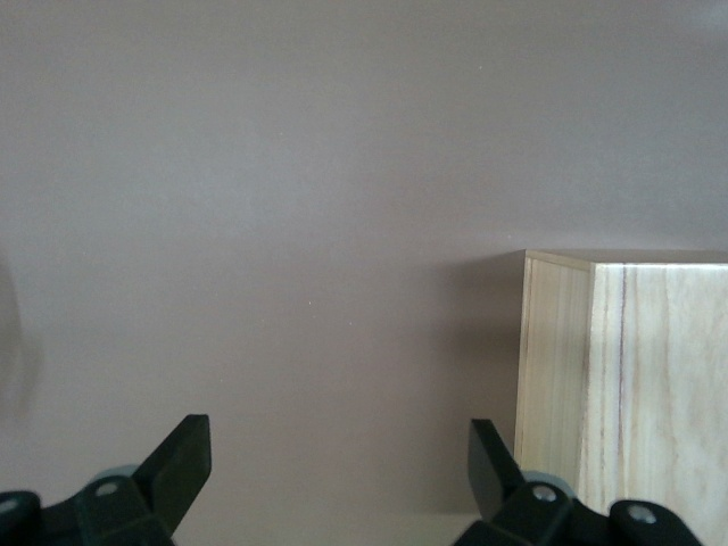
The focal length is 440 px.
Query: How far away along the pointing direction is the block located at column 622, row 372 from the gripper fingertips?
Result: 262 mm
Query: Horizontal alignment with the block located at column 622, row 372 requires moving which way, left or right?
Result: right
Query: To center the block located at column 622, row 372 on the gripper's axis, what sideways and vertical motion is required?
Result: 260 mm to the right / 54 mm down
